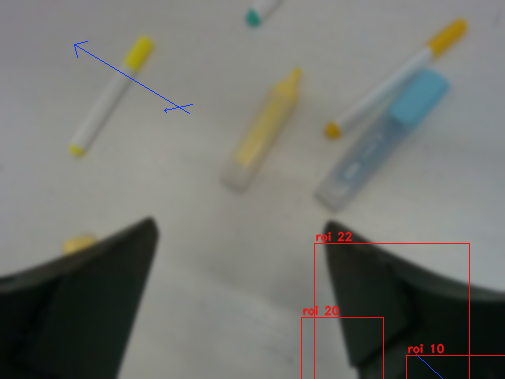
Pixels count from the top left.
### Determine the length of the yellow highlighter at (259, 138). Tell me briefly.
Roughly 10.4 centimeters.

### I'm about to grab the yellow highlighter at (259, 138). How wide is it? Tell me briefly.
Probably around 2.3 centimeters.

